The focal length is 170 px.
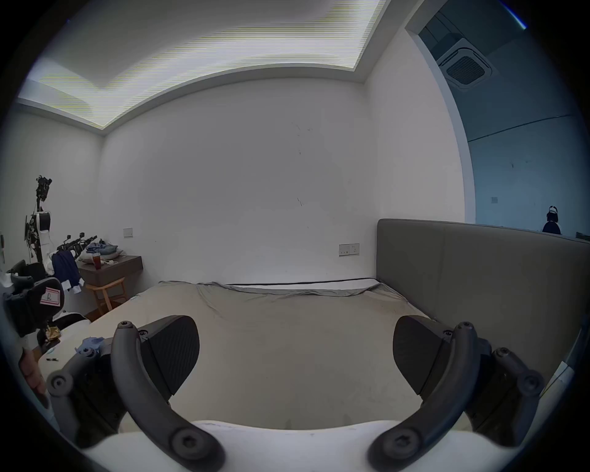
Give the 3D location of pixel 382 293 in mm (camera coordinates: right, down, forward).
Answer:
(607, 396, 1073)

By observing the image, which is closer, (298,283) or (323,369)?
(323,369)

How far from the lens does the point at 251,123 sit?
1.228 meters

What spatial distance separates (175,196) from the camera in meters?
1.281

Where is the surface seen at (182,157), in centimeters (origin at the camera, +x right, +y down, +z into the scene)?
(-99.8, -70.3, 124.2)

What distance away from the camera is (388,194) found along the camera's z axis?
1231 millimetres

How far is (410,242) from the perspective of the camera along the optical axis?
2.983ft

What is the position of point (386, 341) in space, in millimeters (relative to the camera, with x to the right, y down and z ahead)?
(395, 457, 603)

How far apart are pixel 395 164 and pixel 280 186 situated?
2.936 feet

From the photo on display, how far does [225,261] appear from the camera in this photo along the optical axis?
1.359 meters

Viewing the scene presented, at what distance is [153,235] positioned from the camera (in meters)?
1.313

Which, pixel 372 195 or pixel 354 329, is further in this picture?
pixel 372 195

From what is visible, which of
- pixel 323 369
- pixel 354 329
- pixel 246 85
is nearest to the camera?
pixel 323 369

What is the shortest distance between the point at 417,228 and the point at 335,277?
773mm

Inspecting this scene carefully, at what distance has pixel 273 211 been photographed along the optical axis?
1322 mm

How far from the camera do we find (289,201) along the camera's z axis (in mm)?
1315

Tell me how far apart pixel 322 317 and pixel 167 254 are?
1.439 meters

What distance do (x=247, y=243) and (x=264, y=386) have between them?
1051mm

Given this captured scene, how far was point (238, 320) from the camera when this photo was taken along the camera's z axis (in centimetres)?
84.7

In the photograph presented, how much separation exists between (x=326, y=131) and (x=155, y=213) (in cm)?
168.9

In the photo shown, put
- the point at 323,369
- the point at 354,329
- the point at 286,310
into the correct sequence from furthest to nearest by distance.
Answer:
the point at 286,310, the point at 354,329, the point at 323,369

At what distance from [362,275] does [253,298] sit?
2.974 feet

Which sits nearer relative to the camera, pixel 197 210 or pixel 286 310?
pixel 286 310
